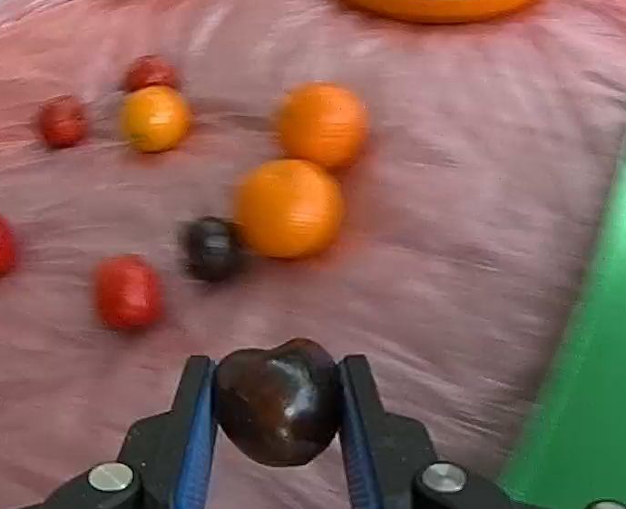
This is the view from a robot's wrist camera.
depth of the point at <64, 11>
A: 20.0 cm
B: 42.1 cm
B: 42.1 cm
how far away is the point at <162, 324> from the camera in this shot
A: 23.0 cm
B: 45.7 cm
A: 23.0 cm
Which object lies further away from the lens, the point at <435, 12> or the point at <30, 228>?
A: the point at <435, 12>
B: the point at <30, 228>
A: the point at <435, 12>
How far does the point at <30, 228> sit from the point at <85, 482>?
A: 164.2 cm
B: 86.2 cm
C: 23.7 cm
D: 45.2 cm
C: 23.7 cm
